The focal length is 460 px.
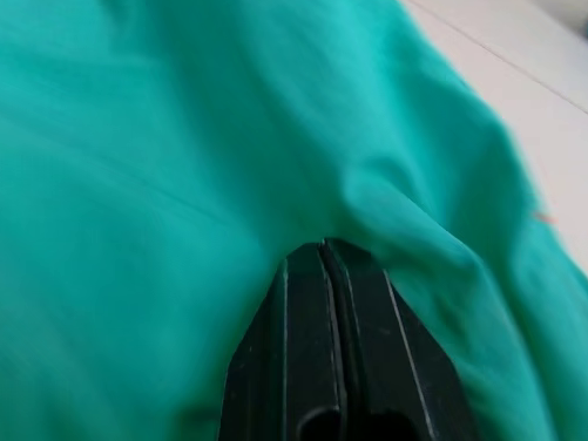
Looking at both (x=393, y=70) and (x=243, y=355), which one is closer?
(x=243, y=355)

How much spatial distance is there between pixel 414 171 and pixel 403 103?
1.9cm

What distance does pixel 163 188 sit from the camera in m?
0.099

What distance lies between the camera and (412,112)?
0.109 meters

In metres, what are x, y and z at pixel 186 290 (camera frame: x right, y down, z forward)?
(-0.020, 0.013, 0.087)

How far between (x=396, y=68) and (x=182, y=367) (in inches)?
3.30

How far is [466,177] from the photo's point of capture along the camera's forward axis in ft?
0.344

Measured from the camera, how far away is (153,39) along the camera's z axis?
0.120m

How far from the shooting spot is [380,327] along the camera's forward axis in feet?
0.218

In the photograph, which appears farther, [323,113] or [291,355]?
[323,113]

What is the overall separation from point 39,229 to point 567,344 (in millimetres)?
101

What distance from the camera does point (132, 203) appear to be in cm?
9.4

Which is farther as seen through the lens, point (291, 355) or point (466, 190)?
point (466, 190)

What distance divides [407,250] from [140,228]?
0.052 metres

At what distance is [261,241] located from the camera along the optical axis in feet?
0.315

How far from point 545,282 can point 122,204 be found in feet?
0.281

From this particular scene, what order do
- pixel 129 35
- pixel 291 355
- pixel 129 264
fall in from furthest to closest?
pixel 129 35 > pixel 129 264 > pixel 291 355

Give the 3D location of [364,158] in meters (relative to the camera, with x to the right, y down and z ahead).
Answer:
(0.014, -0.013, 0.094)

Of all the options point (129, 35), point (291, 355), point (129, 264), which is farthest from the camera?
point (129, 35)

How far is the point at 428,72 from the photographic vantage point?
114mm

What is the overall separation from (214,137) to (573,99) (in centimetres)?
23.3

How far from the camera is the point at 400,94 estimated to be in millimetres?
110

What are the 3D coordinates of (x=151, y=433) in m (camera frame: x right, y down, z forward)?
(-0.022, 0.033, 0.072)
